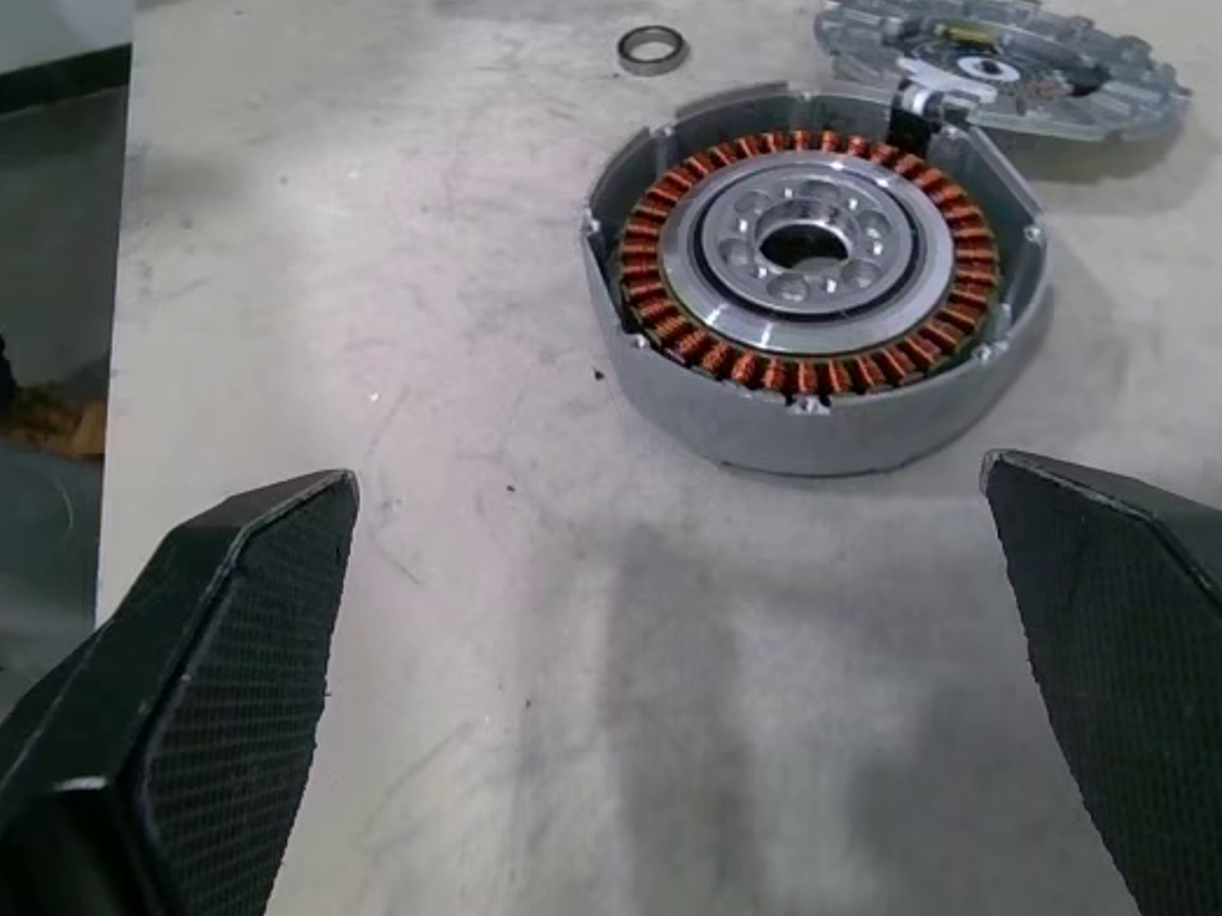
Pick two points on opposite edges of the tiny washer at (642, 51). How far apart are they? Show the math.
True span ~ 2.1 cm
Opposite edges: (618, 51), (688, 51)
Span in the image = 688 - 618 = 70 px
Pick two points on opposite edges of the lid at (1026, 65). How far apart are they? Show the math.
True span ~ 9.2 cm
Opposite edges: (817, 35), (1189, 89)
Span in the image = sqrt((1189 - 817)**2 + (89 - 35)**2) = 376 px
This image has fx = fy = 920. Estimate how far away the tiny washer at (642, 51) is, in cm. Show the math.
Distance = focal length * true span / span in the image = 920 * 2.1 / 70 = 27.6 cm
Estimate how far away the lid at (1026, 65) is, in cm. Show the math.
Distance = focal length * true span / span in the image = 920 * 9.2 / 376 = 22.5 cm
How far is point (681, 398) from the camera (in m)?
0.172
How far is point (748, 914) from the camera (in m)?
0.141
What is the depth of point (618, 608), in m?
0.173
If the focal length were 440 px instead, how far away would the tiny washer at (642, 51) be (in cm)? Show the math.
Distance = focal length * true span / span in the image = 440 * 2.1 / 70 = 13.2 cm
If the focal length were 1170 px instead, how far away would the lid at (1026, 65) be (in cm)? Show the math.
Distance = focal length * true span / span in the image = 1170 * 9.2 / 376 = 28.6 cm
